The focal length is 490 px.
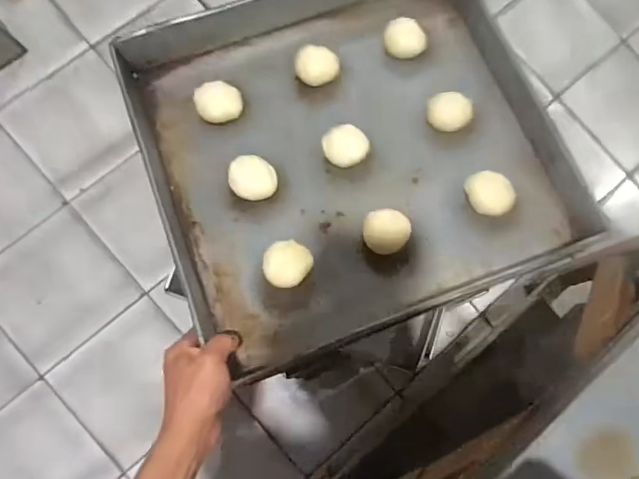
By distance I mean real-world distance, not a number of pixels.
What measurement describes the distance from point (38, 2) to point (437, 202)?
1.373 metres

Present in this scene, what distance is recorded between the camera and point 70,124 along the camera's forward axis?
53.42 inches

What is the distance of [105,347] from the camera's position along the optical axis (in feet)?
4.243

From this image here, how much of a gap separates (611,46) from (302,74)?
1.264m

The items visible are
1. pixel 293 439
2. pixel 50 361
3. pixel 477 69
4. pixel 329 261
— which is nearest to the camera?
pixel 329 261

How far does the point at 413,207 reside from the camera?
0.598 metres

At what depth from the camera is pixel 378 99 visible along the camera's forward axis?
2.236 feet

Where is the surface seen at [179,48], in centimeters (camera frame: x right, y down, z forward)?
(-17.8, -24.7, 69.0)

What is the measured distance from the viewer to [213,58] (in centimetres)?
69.2

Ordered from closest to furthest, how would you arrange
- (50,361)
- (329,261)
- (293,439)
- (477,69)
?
(329,261) < (477,69) < (293,439) < (50,361)

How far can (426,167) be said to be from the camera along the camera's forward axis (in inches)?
24.24

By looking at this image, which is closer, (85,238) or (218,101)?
(218,101)

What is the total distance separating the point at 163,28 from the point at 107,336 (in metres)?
0.873

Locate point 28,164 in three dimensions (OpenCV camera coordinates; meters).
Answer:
(-0.771, -0.194, 1.438)

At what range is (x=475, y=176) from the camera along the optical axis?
0.580m

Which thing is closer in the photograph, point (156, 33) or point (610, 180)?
point (156, 33)

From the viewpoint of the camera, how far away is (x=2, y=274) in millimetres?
1315

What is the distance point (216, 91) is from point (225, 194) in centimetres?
13.5

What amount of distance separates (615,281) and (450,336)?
572 mm

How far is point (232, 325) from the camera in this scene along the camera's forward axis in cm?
57.5

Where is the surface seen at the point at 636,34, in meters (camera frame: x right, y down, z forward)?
(1.004, -0.643, 1.477)

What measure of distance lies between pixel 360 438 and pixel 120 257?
0.799 m
